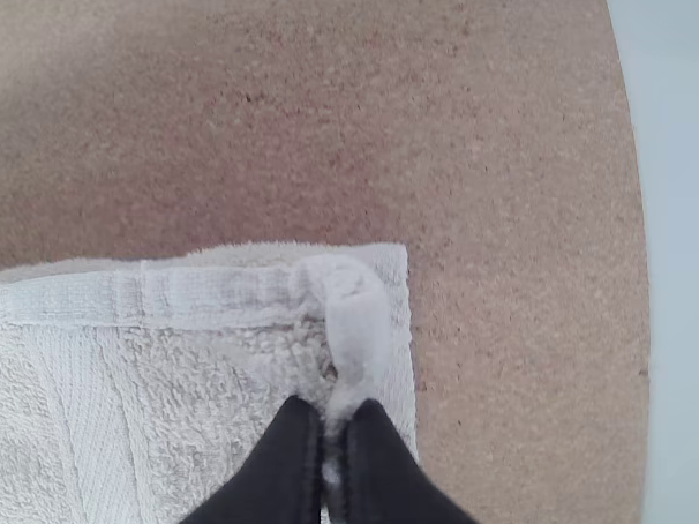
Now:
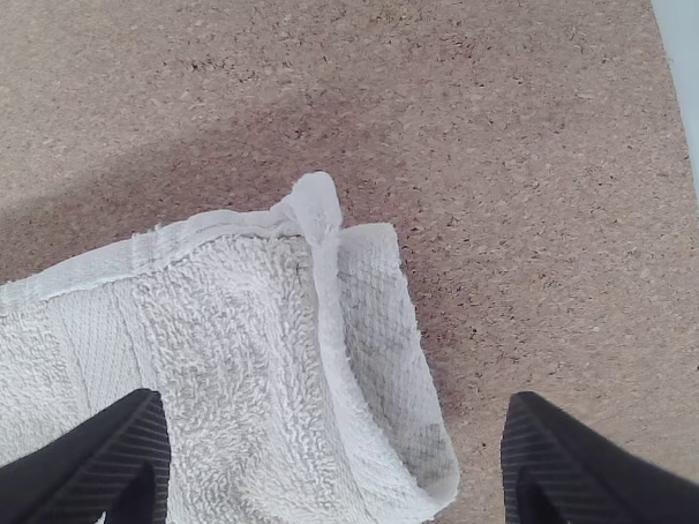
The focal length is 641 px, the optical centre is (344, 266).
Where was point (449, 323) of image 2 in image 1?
[438, 322]
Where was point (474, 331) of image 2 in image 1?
[458, 330]
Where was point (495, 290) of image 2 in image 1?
[477, 298]
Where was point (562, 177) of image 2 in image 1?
[537, 214]
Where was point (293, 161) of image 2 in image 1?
[326, 184]
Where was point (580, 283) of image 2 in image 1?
[546, 298]
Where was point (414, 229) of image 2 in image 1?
[417, 246]
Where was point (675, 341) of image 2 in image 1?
[620, 350]
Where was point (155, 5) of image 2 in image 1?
[216, 40]
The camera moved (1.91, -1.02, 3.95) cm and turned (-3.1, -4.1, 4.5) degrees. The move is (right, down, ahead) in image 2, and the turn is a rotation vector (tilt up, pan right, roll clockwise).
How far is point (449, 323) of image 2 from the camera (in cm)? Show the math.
In image 1: (438, 322)
Lens distortion: small
Without the rotation = (438, 322) rotated by (3.1, 4.1, -4.5) degrees = (488, 278)
Disparity in y = 278 − 323 = -45 px
Pixels from centre = 278 − 266 = 12 px
Depth = (focal length × move down − pixels from centre × move ahead) / disparity = (641 × (-1.02) − 12 × 3.95) / (-45) = (-653.82 − 47.4) / (-45) = -701.22 / (-45) = 15.6 cm
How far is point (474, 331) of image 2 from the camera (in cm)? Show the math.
In image 1: (458, 330)
Lens distortion: small
Without the rotation = (458, 330) rotated by (3.1, 4.1, -4.5) degrees = (509, 285)
Disparity in y = 285 − 331 = -46 px
Pixels from centre = 285 − 266 = 19 px
Depth = (focal length × move down − pixels from centre × move ahead) / disparity = (641 × (-1.02) − 19 × 3.95) / (-46) = (-653.82 − 75.05) / (-46) = -728.87 / (-46) = 15.8 cm
